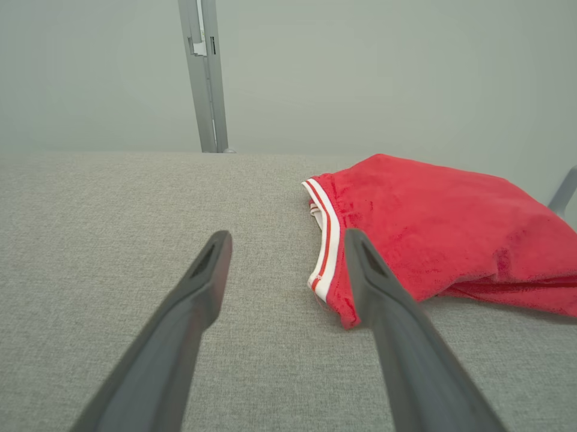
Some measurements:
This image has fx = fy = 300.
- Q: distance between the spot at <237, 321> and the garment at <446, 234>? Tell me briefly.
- About 17.5 centimetres, straight-line.
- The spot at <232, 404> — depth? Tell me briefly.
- Around 17.7 centimetres.
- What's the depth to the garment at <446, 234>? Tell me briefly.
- Depth: 23.5 centimetres.
